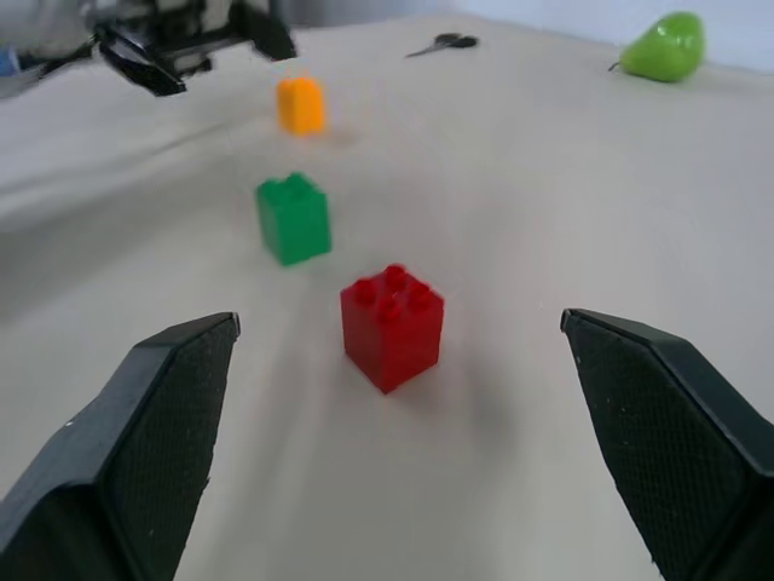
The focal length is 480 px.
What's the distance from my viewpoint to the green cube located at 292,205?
Approximately 24cm.

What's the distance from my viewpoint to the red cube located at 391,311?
Approximately 18cm.

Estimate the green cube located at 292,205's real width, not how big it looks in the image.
Close to 4cm.

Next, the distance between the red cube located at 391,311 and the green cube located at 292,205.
It comes to 10cm.

